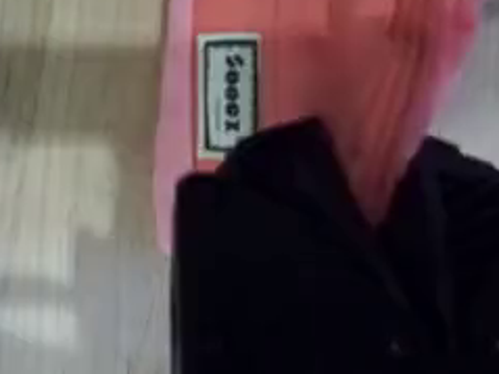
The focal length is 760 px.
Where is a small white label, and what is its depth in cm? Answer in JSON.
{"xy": [224, 95], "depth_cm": 22.4}
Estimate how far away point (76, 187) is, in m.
0.26
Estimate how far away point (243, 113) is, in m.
0.22
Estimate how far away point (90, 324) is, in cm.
25.6
